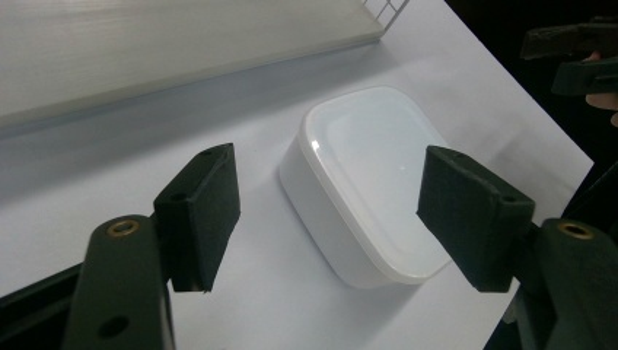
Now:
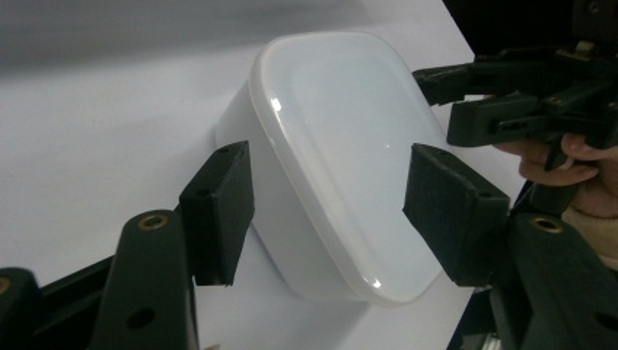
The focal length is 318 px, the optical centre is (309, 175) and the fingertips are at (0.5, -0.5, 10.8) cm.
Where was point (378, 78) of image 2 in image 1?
[395, 118]
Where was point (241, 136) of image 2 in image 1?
[296, 171]
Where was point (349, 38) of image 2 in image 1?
[373, 92]
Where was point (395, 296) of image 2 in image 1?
[417, 274]
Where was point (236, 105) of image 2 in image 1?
[292, 149]
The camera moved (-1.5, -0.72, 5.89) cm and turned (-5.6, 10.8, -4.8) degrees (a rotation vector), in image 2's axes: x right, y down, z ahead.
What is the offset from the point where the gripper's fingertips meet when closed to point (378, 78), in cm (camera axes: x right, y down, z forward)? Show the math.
In image 1: (395, 118)
Lens distortion: small
With the camera's turn undone = (395, 118) rotated by (5.6, -10.8, 4.8) degrees = (340, 93)
Disparity in x = 340 − 378 = -38 px
Pixels from centre = 340 − 309 = 31 px
Depth = (focal length × move right − pixels from centre × move ahead) ÷ disparity = (318 × (-1.5) − 31 × 5.89) ÷ (-38) = (-477 − 182.59) ÷ (-38) = -659.59 ÷ (-38) = 17.4 cm
Right of the camera = (x − centre x) × depth ÷ focal length = (378 − 309) × 17.4 ÷ 318 = 3.8 cm
Down from the camera = (y − centre y) × depth ÷ focal length = (78 − 175) × 17.4 ÷ 318 = -5.3 cm
From the fingertips = (right, down, depth) − fingertips = (3.8, -5.3, 17.4) − (0.5, -0.5, 10.8) = (3.3, -4.8, 6.6) cm
Between the fingers? no
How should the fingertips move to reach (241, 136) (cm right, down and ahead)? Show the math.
In image 1: (296, 171)
Lens distortion: small
With the camera's turn undone = (296, 171) rotated by (5.6, -10.8, 4.8) degrees = (236, 136)
Disparity in x = 236 − 241 = -5 px, too small to triangulate
Estimated depth ≈ 13.9 cm
Right of the camera = (x − centre x) × depth ÷ focal length = (241 − 309) × 13.9 ÷ 318 = -3.0 cm
Down from the camera = (y − centre y) × depth ÷ focal length = (136 − 175) × 13.9 ÷ 318 = -1.7 cm
From the fingertips = (right, down, depth) − fingertips = (-3.0, -1.7, 13.9) − (0.5, -0.5, 10.8) = (-3.5, -1.2, 3.1) cm
Between the fingers? no
